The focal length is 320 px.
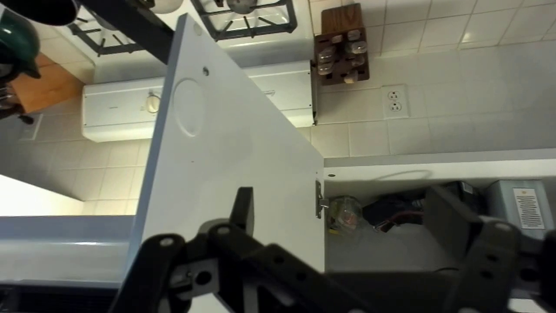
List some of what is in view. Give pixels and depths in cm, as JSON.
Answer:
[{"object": "cupboard door", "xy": [243, 143], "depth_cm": 35.7}, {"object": "metal hinge", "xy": [319, 200], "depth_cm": 55.2}]

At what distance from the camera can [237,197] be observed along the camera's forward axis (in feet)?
0.47

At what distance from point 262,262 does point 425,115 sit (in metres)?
0.93

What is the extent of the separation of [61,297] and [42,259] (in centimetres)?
7.9

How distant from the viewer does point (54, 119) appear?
3.797 ft

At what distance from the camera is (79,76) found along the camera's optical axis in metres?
1.12

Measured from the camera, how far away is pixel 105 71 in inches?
42.94

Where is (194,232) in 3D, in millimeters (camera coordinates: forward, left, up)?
(268, 72, -62)

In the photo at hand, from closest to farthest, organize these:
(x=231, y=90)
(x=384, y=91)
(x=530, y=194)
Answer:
(x=231, y=90), (x=530, y=194), (x=384, y=91)

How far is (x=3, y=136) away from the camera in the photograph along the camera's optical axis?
1185 millimetres

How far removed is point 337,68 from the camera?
678 millimetres

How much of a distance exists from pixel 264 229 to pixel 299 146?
0.17 meters

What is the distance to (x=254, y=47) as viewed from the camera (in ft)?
3.29

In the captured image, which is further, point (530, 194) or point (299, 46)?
point (299, 46)

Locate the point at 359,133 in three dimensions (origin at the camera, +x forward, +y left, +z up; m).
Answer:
(0.925, -0.229, 0.073)

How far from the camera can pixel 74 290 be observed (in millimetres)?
557

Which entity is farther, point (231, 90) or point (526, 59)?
point (526, 59)

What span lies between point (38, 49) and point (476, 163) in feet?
3.89
